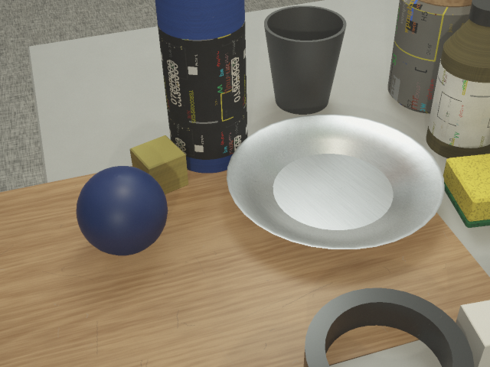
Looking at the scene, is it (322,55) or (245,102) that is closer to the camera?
(245,102)

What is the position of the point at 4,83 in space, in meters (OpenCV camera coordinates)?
(-0.788, -0.328, 2.151)

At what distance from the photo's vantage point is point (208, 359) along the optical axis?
1.387 ft

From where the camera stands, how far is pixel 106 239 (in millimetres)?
460

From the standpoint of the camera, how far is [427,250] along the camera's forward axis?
1.624ft

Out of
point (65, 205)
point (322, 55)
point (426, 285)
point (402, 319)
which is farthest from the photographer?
point (322, 55)

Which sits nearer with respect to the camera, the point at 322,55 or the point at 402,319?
the point at 402,319

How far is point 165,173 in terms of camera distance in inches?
21.18

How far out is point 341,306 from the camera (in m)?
0.424

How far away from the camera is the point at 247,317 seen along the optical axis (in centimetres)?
44.9

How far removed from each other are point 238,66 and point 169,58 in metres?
0.055

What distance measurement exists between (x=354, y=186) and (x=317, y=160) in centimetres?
4.6

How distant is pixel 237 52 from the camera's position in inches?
20.27

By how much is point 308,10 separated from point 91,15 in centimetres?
206.7

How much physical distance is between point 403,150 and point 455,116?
0.051m

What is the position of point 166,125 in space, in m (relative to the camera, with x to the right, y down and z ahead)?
(-0.076, -0.056, 0.633)

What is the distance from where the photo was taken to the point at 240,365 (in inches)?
16.49
